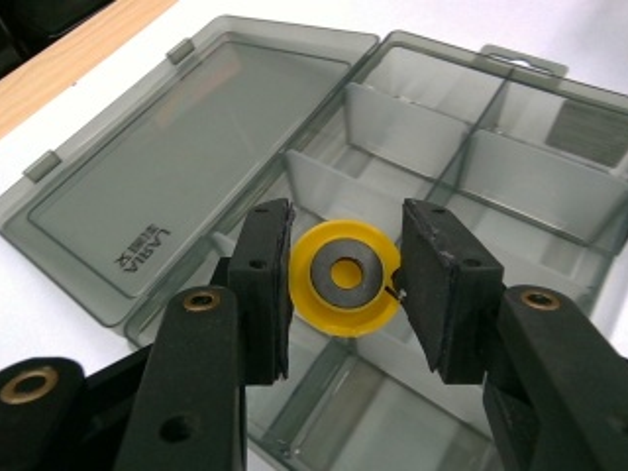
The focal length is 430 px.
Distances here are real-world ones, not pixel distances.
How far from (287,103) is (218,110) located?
0.144ft

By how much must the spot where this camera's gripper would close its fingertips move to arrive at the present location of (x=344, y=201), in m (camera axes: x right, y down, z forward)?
(0.002, -0.017, 0.075)

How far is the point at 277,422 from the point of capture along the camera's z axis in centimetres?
12.6

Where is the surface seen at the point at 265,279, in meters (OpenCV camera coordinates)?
(-0.008, 0.008, 0.076)

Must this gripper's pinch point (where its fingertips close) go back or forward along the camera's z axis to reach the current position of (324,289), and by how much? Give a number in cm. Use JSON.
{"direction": "back", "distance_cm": 1.9}

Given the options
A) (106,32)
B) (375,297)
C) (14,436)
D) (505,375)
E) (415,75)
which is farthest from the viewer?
(106,32)

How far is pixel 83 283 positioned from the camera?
212mm

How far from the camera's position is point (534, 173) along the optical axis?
0.177 metres

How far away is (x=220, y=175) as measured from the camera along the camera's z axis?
0.783ft

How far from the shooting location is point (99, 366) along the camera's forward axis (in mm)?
189

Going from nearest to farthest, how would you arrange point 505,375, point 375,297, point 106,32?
point 505,375 < point 375,297 < point 106,32

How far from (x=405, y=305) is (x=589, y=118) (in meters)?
0.161

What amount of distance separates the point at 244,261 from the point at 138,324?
94mm

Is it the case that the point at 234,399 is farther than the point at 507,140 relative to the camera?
No

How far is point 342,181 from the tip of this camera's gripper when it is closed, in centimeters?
6.8

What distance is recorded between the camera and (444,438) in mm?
156

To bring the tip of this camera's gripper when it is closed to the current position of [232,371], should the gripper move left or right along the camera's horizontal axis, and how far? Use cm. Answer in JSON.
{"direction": "left", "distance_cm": 2.2}

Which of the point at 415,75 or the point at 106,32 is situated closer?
the point at 415,75

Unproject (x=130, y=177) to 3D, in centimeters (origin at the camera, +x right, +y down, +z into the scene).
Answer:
(-10.5, -3.3, 24.5)

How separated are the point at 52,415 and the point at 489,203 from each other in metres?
0.195

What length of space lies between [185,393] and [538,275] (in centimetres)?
13.0

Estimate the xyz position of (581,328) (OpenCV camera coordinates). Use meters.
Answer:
(0.041, 0.014, 0.065)

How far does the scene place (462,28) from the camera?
28.1 cm

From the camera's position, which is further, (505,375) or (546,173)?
(546,173)

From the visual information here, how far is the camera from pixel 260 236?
8.9 centimetres

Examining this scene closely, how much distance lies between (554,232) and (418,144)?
0.243 ft

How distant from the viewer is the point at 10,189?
240 mm
